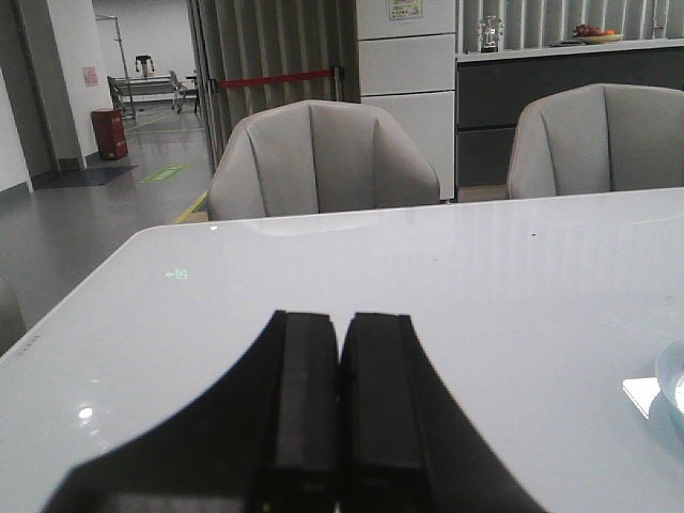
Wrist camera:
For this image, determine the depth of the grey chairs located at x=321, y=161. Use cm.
Its depth is about 118 centimetres.
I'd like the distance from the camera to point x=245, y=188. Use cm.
Point x=245, y=188 sits about 110 centimetres away.
